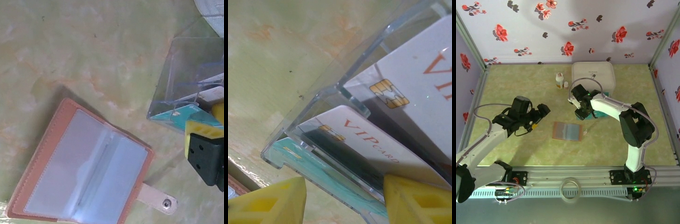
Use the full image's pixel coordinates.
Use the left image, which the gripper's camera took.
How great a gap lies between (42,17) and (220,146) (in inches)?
7.34

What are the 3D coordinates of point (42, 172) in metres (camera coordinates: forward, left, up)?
(0.218, 0.057, -0.050)

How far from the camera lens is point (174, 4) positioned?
1.009ft

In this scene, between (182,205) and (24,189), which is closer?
(24,189)

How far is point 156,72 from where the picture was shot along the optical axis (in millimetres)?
311

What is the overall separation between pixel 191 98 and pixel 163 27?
0.09 metres

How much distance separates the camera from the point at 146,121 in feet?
1.04

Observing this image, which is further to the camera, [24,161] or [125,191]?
[125,191]

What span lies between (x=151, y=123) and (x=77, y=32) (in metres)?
0.15

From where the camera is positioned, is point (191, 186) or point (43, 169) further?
point (191, 186)

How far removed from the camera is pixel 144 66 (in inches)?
11.64

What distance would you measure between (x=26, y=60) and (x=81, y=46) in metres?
0.05

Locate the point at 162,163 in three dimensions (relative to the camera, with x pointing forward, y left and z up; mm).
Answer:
(358, -67, -69)

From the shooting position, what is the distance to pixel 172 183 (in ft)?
1.26

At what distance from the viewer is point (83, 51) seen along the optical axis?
237mm

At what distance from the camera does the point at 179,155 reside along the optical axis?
0.38m

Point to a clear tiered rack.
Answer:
[186,62]

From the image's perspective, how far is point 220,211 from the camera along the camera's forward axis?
0.53 metres
